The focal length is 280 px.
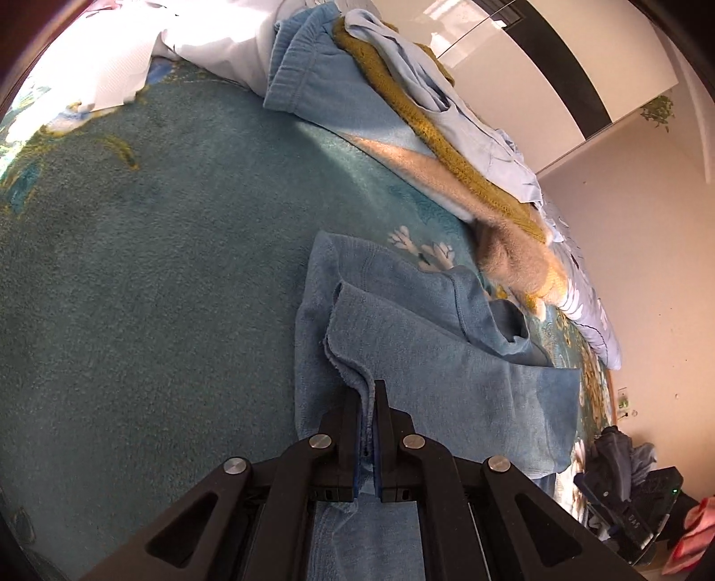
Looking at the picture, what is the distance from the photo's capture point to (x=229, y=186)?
14.3 centimetres

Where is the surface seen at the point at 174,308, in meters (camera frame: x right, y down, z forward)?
(-0.085, -0.003, 0.104)

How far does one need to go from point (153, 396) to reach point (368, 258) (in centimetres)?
14.5

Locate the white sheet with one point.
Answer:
[103, 67]

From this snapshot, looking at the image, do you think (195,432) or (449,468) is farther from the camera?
(195,432)

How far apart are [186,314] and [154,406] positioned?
44 millimetres

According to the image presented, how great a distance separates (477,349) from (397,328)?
0.272ft

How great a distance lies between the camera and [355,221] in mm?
199

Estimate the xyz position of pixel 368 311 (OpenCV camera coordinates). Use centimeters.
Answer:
(0.4, -0.2, 15.1)

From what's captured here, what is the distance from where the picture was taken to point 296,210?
0.168m

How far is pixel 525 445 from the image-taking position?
0.642 ft

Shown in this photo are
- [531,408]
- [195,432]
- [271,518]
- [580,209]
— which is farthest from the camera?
[580,209]

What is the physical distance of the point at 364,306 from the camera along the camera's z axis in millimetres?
151

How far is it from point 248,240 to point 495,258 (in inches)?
9.75

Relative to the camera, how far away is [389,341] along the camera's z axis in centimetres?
15.3

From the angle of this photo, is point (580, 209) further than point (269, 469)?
Yes

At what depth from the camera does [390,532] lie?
0.117 metres

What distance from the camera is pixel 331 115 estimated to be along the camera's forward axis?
0.174 metres
